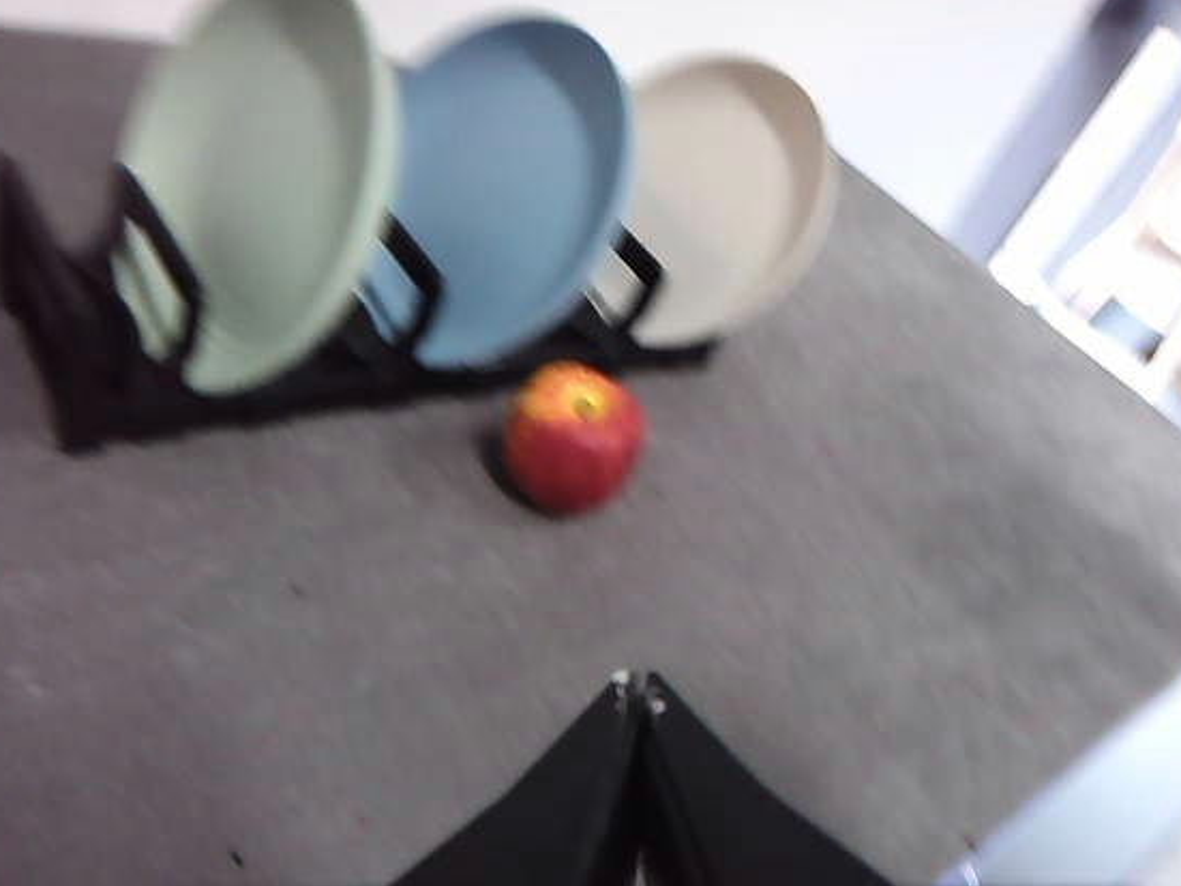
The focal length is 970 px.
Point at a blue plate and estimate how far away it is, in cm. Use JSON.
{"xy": [519, 112], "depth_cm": 52.9}
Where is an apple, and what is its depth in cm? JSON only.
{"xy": [575, 427], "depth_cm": 47.2}
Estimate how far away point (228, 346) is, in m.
0.458
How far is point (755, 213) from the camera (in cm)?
63.6
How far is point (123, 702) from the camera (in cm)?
35.7
